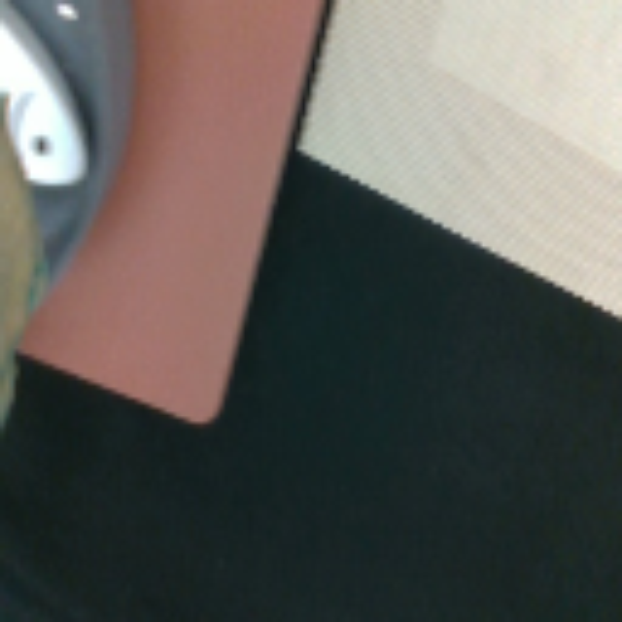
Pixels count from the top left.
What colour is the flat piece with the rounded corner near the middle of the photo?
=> Dusky reddish pink
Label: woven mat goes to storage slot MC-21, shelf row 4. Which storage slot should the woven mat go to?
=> The woven mat should go to storage slot MC-21.
What's the as-the-crow-flies distance from pixel (187, 80) to the spot at (206, 221), in centimeters? Reply in plain English.
=> From pixel (187, 80) to the spot at (206, 221) it is 3.8 cm.
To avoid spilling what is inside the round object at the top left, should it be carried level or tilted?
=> Level
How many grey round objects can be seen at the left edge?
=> Just one
